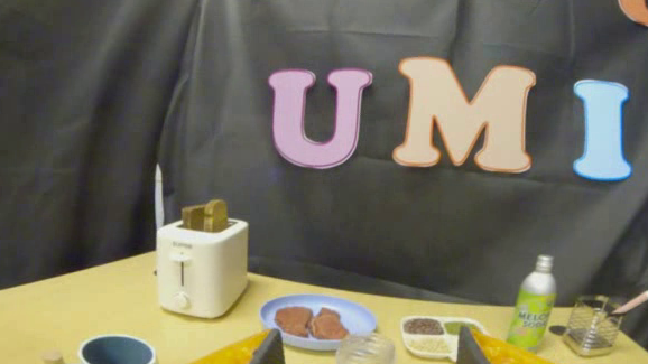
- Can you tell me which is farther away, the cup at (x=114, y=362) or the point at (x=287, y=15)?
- The point at (x=287, y=15) is farther.
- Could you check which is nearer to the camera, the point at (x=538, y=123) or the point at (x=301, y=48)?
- It looks like the point at (x=538, y=123) is nearer.
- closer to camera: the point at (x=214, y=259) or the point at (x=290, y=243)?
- The point at (x=214, y=259) is closest.
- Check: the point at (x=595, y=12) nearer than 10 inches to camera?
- No.
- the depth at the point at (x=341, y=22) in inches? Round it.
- About 39 inches.
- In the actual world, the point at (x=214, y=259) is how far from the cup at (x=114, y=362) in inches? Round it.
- It's about 11 inches.
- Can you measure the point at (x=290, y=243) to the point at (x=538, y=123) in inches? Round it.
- ~29 inches
